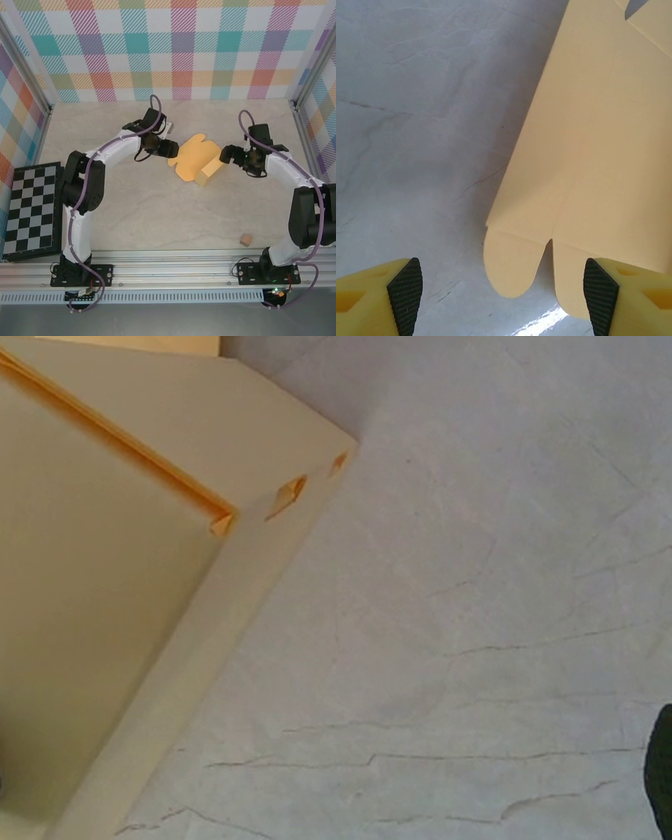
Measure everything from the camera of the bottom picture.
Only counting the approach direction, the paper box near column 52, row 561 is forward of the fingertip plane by 0.01 m.
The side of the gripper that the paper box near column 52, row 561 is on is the left.
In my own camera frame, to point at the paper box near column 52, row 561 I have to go up.
